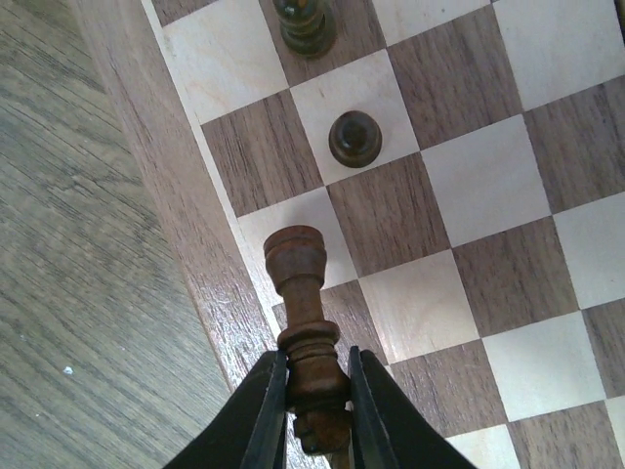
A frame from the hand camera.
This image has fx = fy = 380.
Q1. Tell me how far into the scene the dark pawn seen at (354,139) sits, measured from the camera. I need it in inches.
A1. The camera is 3.4 inches from the dark pawn seen at (354,139).

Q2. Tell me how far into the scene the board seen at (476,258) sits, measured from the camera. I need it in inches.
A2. The camera is 4.5 inches from the board.

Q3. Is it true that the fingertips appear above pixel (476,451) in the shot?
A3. Yes.

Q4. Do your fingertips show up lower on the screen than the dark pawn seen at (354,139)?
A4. Yes.

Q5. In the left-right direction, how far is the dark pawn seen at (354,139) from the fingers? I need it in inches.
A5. Close to 0.3 inches to the right.

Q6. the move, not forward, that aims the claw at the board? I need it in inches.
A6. That's 1.9 inches to the right and 0.6 inches up.

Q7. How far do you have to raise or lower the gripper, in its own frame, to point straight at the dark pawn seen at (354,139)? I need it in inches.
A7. In the gripper frame, the vertical correction needed to align with the dark pawn seen at (354,139) is 2.1 inches up.

